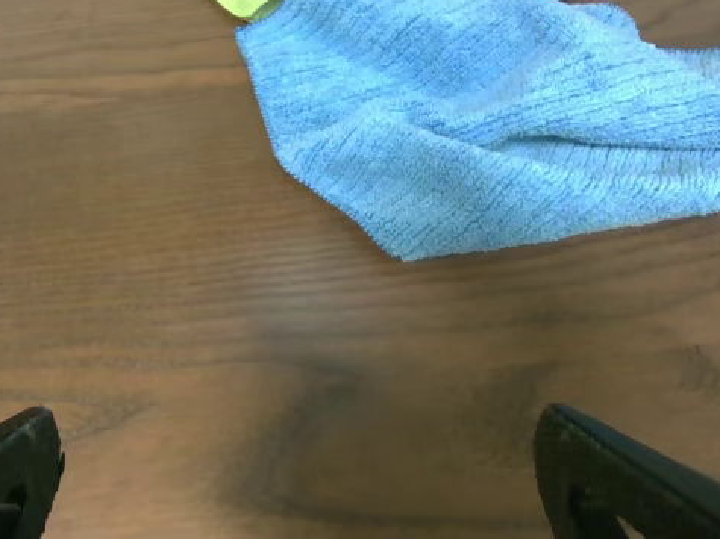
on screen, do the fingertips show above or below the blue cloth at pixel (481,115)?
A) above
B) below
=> B
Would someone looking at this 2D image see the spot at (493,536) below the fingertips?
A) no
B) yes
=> B
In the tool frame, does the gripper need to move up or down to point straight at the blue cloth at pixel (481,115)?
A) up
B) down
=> A
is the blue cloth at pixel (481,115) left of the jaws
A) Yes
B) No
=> B
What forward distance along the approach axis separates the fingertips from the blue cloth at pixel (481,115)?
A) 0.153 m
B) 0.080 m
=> A
